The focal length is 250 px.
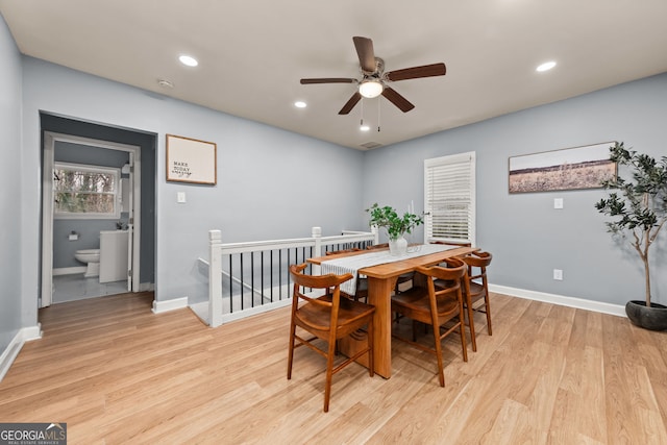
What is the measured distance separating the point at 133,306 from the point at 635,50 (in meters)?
6.11

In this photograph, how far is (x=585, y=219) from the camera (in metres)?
3.18

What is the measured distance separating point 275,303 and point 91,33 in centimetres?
317

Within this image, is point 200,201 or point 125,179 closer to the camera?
point 200,201

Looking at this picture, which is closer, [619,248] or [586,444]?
[586,444]

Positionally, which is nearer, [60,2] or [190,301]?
[60,2]

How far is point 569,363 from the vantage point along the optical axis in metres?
2.04

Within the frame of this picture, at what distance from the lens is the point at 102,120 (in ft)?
9.29

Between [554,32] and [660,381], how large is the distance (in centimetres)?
275

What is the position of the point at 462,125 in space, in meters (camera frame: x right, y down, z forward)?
(2.13, -1.60, 4.22)

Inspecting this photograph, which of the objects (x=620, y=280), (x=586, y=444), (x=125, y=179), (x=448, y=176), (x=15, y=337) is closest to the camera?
(x=586, y=444)

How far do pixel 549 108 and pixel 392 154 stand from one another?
2.51 m

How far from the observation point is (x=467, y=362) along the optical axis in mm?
2068

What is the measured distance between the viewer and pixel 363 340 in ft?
6.62

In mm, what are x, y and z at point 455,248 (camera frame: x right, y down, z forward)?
(1526, 325, 3178)

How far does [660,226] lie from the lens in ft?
8.57

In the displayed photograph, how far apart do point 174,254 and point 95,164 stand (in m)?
3.96

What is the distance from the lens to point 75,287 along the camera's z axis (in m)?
4.29

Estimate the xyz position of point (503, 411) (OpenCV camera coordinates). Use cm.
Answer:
(104, 115, 155)

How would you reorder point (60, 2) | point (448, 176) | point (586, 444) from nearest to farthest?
1. point (586, 444)
2. point (60, 2)
3. point (448, 176)

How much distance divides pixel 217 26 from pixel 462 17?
1931 mm

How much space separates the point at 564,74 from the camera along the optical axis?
107 inches

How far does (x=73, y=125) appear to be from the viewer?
3.62 meters
